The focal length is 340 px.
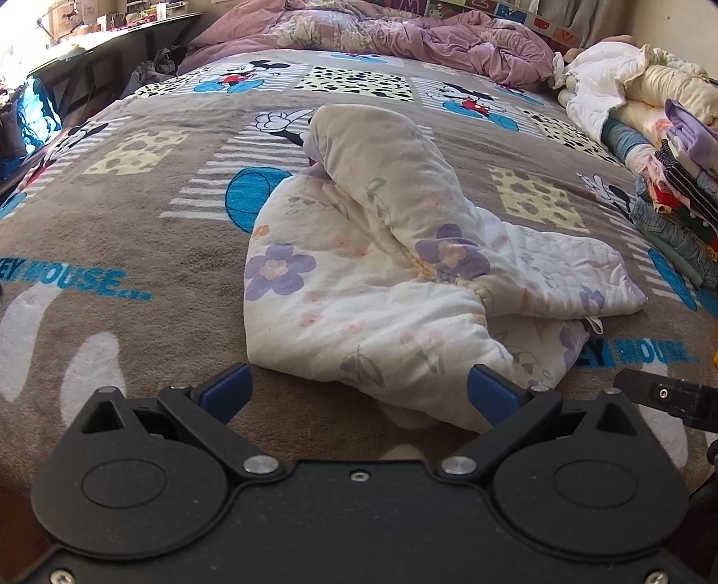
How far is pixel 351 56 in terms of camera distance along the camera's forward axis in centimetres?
98.0

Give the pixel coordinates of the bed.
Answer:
(112,234)

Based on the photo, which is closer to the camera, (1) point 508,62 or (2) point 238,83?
(2) point 238,83

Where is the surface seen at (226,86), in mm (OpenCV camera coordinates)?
(-319, -481, 643)

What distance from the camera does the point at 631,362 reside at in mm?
244

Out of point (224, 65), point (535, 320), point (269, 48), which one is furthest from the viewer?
point (269, 48)

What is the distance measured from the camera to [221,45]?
1065 millimetres

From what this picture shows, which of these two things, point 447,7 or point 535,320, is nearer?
point 535,320

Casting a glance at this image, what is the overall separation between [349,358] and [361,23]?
4.875 feet

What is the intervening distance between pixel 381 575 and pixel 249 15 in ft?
5.553

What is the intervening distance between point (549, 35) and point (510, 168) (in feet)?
5.025

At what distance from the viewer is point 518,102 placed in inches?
34.53

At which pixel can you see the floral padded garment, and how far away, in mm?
[395,288], 211 mm

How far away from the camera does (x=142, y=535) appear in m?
0.033

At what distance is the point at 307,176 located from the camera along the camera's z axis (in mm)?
308

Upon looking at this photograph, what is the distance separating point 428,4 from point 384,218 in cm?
167.0

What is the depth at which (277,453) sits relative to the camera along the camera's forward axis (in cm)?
17.3

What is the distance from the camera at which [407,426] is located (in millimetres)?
195

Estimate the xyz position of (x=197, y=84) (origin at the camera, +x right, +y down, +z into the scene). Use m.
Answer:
(-0.413, -0.517, 0.658)
